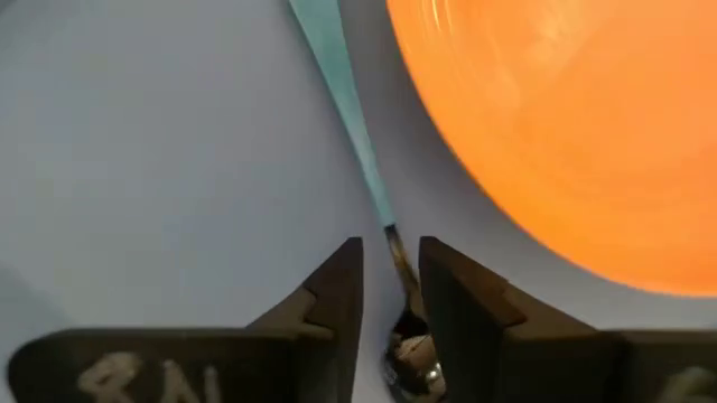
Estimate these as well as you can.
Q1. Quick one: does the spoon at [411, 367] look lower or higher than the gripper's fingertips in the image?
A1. lower

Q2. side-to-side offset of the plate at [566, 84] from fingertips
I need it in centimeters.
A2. 7.2 centimeters right

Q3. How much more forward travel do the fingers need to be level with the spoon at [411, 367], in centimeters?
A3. 1.8 centimeters

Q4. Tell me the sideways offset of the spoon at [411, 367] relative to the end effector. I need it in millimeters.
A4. 11 millimeters right

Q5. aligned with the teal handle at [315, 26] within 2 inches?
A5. no

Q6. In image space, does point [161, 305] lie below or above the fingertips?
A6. below

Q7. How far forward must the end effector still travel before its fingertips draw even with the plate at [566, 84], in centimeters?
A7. 5.5 centimeters

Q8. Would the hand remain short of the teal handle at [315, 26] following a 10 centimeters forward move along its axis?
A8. no

